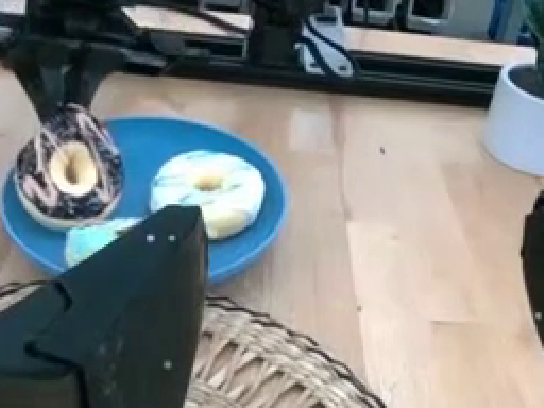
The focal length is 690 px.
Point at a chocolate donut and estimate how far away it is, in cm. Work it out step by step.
Position in the image: (71, 173)
Endpoints: (23, 206), (111, 143)
Apparent size = √((111 − 23)² + (206 − 143)²) = 108 px
Physical size ≈ 7.1 cm
Distance from the camera = focal length × physical size ÷ apparent size = 690 × 7.1 ÷ 108 = 45.4 cm
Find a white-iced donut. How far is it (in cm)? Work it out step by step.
Position in the image: (213, 181)
Endpoints: (162, 167), (257, 213)
Apparent size = √((257 − 162)² + (213 − 167)²) = 106 px
Physical size ≈ 7.8 cm
Distance from the camera = focal length × physical size ÷ apparent size = 690 × 7.8 ÷ 106 = 50.8 cm
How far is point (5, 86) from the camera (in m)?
0.64
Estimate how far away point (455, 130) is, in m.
0.68
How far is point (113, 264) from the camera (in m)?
0.08
